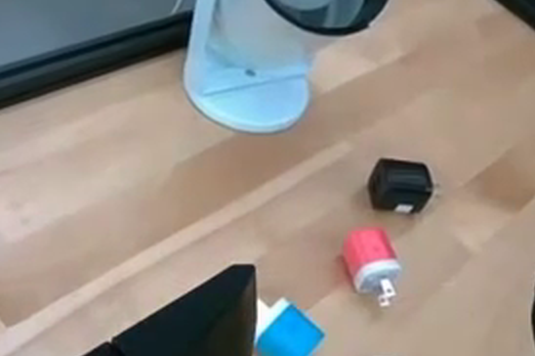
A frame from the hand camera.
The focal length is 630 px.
After mirroring the image horizontally, which of the two has the larger x coordinate, the blue block at (288, 335) or the red charger at (373, 259)? the blue block
If this photo were printed on thin paper and viewed through the back against a light, would the blue block at (288, 335) appear to the right or left of the red charger at (373, 259)? right
To drag the black block at (401, 182) toward the centre of the photo, which way should it be pulled, left or right? left
